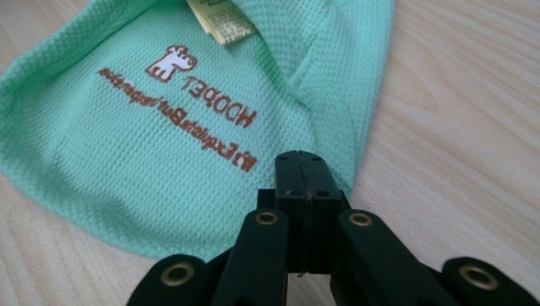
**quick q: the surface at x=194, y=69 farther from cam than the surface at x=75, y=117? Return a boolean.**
true

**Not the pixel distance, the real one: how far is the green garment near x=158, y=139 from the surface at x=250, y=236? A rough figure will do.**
6 cm

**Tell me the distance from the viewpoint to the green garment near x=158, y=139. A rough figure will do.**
10 cm

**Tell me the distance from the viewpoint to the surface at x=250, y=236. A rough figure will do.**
6 cm

